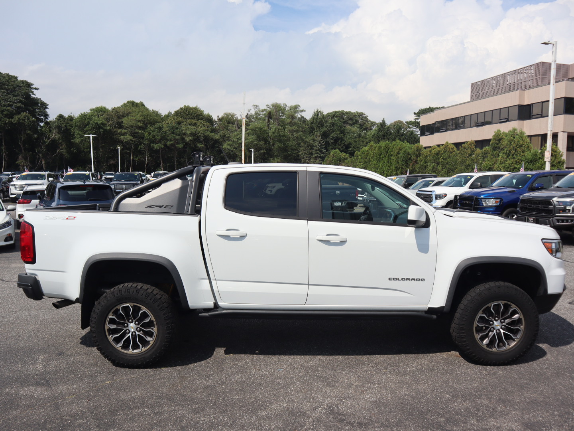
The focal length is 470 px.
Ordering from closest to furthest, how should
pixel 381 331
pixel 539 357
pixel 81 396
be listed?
pixel 81 396 → pixel 539 357 → pixel 381 331

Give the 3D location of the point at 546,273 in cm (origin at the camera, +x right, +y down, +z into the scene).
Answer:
(244, 54, 442)

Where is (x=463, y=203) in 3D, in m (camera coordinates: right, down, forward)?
(5.70, -0.39, 15.23)

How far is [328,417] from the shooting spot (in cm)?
349

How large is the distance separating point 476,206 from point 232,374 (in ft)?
39.6

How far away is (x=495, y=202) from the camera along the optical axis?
14086 millimetres

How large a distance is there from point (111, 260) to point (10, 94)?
71.5 meters

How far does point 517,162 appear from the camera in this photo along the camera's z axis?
29.7 m

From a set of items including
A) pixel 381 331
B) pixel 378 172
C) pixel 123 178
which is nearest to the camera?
pixel 381 331

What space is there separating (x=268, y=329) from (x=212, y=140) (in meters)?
75.9

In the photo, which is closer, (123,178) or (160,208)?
(160,208)

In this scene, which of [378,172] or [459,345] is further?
[378,172]

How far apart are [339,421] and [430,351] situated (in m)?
1.72

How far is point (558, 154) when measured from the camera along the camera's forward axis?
32906 millimetres

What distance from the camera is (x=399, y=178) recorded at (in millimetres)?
28750

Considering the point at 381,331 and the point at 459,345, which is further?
the point at 381,331

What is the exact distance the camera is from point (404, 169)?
40.1m

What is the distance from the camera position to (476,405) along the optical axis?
3.66 m

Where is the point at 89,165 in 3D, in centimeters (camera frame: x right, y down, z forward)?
(-3047, -770, 7256)

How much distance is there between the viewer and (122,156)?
252 ft

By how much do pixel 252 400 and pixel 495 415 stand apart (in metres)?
1.83

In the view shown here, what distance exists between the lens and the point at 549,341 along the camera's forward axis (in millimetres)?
5039

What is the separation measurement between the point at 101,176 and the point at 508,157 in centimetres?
3415
